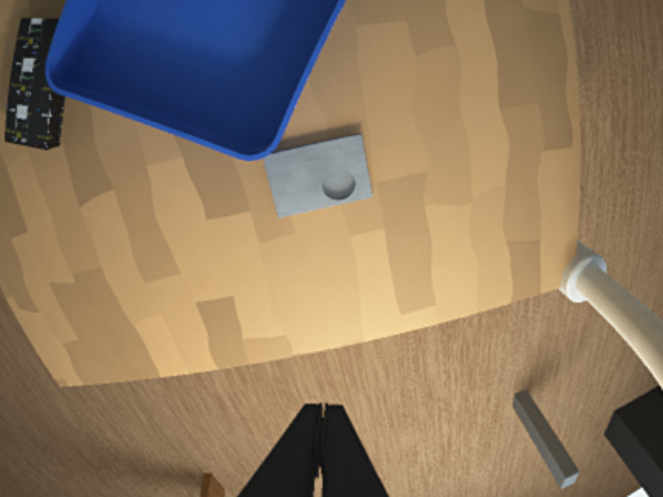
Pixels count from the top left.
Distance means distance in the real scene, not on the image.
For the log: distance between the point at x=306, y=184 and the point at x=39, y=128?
~35.1 cm

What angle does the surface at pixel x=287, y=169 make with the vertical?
~90 degrees

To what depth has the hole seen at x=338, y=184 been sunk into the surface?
~0.7 cm

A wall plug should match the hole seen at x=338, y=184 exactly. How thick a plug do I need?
~3.9 cm

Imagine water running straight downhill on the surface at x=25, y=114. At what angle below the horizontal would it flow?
~0 degrees

